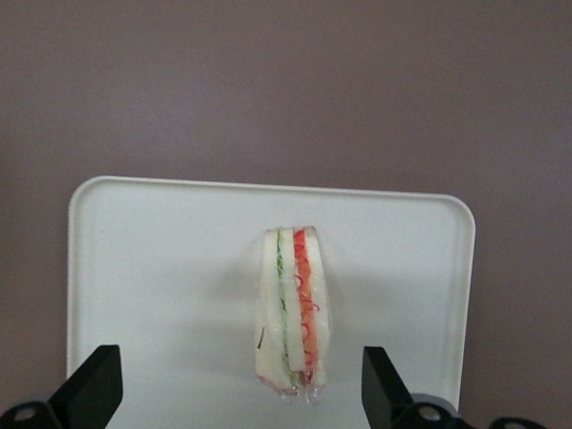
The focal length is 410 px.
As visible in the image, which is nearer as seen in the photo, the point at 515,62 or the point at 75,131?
the point at 75,131

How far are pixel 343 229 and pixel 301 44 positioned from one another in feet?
0.580

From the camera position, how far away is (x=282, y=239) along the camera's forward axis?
14.94 inches

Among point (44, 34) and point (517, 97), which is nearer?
point (44, 34)

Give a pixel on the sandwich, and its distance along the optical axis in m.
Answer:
[293, 312], 0.330 m

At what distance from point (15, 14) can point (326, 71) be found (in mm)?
283

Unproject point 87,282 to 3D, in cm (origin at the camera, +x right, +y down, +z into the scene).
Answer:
(-18.6, 6.4, 37.6)

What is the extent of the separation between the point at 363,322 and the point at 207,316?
150 millimetres

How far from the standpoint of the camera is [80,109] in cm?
37.0

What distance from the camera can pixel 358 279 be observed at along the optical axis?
39.6 cm

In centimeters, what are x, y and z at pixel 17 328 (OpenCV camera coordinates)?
(-25.3, 10.7, 37.5)

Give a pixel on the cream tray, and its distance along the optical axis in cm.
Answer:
[146, 280], 38.1 cm

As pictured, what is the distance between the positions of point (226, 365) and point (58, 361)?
0.160 m

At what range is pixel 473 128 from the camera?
1.310 feet

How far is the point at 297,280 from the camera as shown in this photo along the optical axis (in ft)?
1.148

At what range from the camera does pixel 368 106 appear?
390 millimetres

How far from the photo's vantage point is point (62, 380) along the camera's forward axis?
38.2 centimetres

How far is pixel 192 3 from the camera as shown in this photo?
37.2 cm
